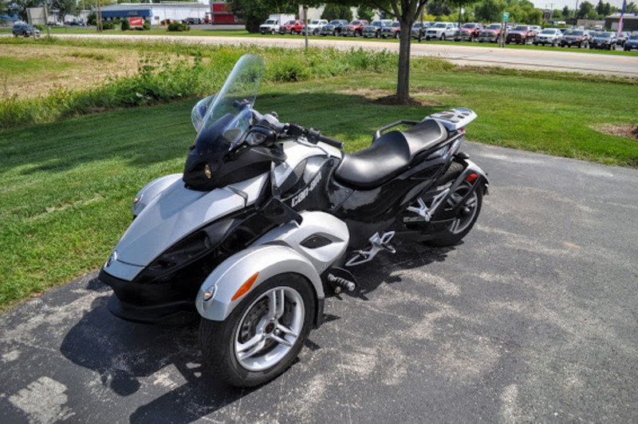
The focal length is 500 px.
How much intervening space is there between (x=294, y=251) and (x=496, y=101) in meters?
10.6

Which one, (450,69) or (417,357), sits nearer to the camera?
(417,357)

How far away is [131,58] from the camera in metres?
24.6

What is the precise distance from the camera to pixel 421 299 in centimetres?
396

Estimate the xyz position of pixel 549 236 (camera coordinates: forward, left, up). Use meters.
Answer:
(5.04, -2.32, -0.25)

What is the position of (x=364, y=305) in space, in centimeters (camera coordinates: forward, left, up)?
(388, -35, -72)

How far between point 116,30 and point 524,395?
75242 mm

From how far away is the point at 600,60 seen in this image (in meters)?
25.6

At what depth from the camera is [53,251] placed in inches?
181

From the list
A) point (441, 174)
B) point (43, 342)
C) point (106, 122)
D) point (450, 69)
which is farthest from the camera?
point (450, 69)

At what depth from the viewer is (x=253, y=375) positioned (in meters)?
2.94

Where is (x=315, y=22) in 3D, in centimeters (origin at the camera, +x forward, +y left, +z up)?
(5244, 38, 1975)

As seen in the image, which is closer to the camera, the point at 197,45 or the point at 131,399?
the point at 131,399

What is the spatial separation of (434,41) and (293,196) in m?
41.5

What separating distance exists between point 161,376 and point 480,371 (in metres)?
1.99

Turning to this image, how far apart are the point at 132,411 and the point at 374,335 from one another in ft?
5.28

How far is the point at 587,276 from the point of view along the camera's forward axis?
14.1 ft

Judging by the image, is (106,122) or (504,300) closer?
(504,300)

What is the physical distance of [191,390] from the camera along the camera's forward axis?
3.00 meters

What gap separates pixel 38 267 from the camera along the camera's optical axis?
4352 mm

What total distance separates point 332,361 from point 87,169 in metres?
5.33

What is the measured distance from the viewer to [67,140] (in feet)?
29.9

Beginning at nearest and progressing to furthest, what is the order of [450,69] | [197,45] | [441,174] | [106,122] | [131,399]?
[131,399], [441,174], [106,122], [450,69], [197,45]
